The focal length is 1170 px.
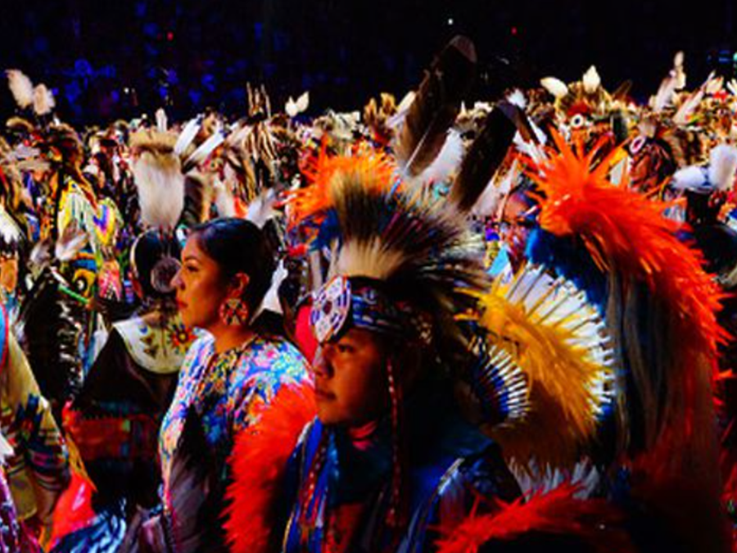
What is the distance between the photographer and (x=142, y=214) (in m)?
4.53

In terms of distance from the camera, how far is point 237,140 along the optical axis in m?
7.99

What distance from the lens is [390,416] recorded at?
2040 millimetres

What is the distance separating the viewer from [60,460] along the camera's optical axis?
4.02m

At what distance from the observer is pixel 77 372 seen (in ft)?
17.8

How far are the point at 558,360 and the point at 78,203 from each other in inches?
207

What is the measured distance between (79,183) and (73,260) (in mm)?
1201

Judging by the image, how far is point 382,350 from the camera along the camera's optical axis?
2031 mm

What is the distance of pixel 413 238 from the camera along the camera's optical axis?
2057 millimetres

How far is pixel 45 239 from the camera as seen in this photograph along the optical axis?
599 cm

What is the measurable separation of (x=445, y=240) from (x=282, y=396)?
1.77 feet

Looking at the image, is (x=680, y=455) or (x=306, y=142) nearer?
(x=680, y=455)

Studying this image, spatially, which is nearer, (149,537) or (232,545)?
(232,545)

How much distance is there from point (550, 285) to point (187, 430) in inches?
49.8

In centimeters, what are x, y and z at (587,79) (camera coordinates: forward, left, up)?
(936, -174, 156)

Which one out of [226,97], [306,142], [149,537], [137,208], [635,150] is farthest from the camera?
[226,97]

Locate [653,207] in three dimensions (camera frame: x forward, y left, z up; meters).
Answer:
(2.14, -0.52, 0.12)

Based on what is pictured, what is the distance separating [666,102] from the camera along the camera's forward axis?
7.75m

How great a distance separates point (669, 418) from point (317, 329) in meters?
0.71

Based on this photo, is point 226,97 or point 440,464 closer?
point 440,464

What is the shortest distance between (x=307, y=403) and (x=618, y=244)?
0.68 m

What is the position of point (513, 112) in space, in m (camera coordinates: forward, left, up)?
(2.20, -0.27, 0.31)

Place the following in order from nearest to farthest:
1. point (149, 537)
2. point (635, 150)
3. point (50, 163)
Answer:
point (149, 537)
point (635, 150)
point (50, 163)
